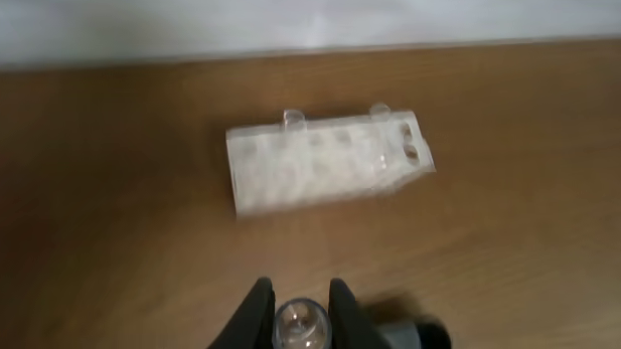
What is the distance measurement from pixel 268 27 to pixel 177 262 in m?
0.265

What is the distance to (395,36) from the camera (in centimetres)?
41.8

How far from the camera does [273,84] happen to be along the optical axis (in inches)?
15.34

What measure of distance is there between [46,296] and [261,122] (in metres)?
0.263

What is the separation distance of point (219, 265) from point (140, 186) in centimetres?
11.4

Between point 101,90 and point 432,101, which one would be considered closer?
point 101,90

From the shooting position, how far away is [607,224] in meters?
0.431

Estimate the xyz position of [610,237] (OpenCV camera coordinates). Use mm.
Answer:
(383, 81, 425)

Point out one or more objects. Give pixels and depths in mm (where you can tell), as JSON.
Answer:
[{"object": "rack", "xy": [327, 162], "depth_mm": 280}, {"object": "clear test tube", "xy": [301, 327]}]

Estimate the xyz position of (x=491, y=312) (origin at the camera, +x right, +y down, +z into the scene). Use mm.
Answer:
(200, 153, 363)

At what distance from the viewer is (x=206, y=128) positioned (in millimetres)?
358

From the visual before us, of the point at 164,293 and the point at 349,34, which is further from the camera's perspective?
the point at 349,34

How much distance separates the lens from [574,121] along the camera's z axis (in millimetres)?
473

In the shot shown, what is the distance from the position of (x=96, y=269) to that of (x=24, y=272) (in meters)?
0.059

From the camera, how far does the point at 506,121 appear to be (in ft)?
1.469

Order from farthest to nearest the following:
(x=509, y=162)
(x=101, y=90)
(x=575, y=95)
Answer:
(x=575, y=95) > (x=509, y=162) > (x=101, y=90)

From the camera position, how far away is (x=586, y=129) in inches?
18.60

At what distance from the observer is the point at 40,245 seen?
0.958 ft
